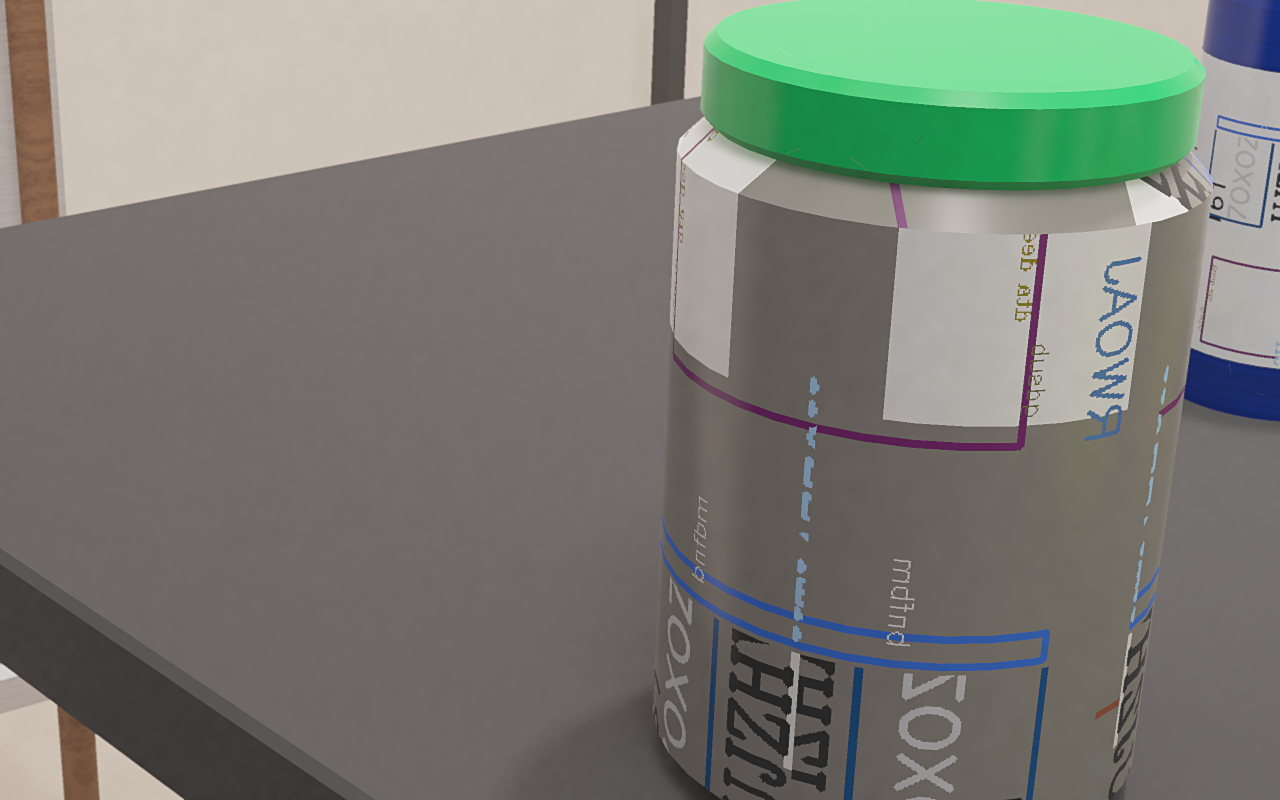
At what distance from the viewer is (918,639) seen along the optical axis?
1.072 ft

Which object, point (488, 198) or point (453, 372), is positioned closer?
point (453, 372)

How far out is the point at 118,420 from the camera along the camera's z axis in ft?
1.706

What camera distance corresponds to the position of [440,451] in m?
0.509

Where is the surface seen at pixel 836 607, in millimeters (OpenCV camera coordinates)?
(31, 33, 328)

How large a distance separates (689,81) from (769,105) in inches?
122.81

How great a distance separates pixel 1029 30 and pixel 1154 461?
7.6 cm

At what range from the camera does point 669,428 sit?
35.4 cm

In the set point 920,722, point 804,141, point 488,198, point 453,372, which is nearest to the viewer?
point 804,141

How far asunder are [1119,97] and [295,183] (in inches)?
18.60

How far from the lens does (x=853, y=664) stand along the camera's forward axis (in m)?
0.331

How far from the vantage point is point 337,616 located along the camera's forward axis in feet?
1.393

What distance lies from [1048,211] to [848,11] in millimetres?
69

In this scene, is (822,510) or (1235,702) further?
(1235,702)

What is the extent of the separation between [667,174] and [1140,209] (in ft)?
1.510

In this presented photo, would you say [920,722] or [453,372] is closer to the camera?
[920,722]

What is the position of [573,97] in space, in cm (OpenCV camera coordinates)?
(-10.6, -48.1, 325.8)

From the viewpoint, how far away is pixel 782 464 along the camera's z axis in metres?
0.325

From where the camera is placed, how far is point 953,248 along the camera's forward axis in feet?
0.995

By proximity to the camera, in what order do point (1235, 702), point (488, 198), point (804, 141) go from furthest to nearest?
1. point (488, 198)
2. point (1235, 702)
3. point (804, 141)

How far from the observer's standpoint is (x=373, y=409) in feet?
1.749

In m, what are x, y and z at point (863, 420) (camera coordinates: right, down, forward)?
(0.034, 0.003, 0.316)

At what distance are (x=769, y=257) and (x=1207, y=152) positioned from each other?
0.263 m
